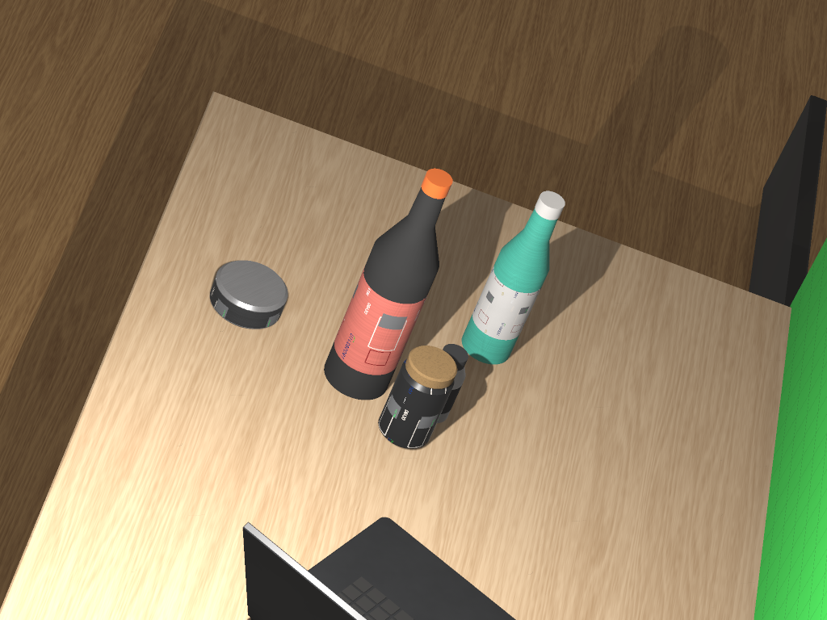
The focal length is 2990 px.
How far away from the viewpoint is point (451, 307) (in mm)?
3525

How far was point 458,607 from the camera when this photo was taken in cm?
314.3

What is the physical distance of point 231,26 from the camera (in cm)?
503.8

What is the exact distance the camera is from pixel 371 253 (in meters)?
3.264

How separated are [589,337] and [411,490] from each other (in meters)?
0.399

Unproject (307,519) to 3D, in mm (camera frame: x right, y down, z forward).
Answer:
(-113, 224, 3187)

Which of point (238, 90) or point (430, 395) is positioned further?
point (238, 90)

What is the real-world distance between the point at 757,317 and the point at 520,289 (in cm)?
43.1

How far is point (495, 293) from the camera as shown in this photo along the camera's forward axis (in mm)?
3413

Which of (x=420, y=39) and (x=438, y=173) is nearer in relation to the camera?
(x=438, y=173)

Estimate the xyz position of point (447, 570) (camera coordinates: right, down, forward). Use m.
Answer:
(0.037, 0.277, 3.179)

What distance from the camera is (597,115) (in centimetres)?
518.4

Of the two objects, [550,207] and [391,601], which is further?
[550,207]

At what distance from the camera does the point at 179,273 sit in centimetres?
341.7

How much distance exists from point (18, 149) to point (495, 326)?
140.6 centimetres

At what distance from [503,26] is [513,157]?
0.376m

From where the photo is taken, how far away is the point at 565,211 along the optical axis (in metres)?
4.949

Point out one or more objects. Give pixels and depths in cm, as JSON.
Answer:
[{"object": "can", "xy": [249, 295], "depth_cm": 337.2}]
